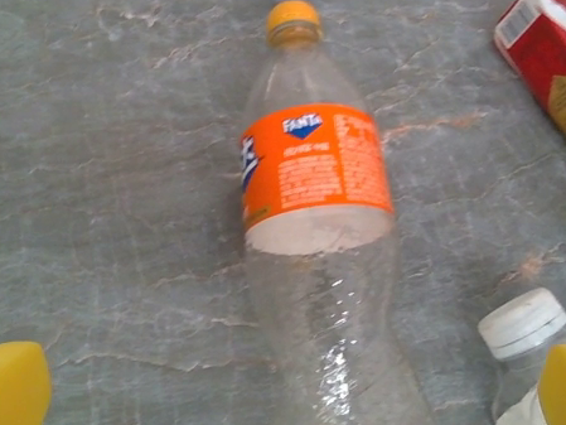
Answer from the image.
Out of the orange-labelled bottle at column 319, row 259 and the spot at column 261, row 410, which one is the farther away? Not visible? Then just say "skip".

The spot at column 261, row 410.

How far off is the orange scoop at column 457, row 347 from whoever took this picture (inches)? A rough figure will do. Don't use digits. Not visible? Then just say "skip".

skip

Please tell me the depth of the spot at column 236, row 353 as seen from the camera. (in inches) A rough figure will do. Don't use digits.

Ten inches.

